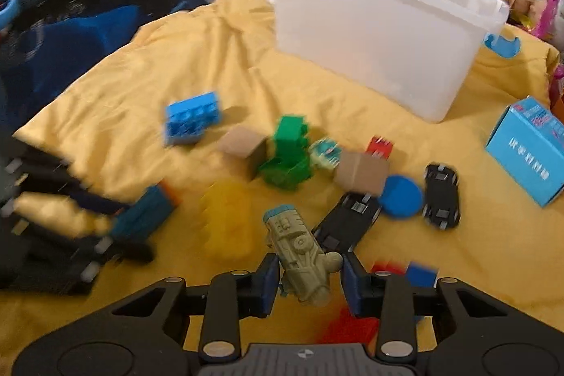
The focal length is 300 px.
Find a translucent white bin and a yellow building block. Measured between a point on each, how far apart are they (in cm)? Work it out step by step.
Translucent white bin: at (395, 25), depth ≈ 25.0 cm
Yellow building block: at (226, 205), depth ≈ 19.5 cm
Difference across the image ≈ 21.5 cm
Depth difference = 25.0 − 19.5 = 5.5 cm
Distance = √(difference across the image² + depth difference²) = √(21.5² + 5.5²) = 22.2 cm
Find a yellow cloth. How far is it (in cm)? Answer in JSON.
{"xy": [511, 247], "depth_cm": 21.3}
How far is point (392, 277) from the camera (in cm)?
10.1
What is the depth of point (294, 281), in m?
0.134
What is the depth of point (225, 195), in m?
0.197
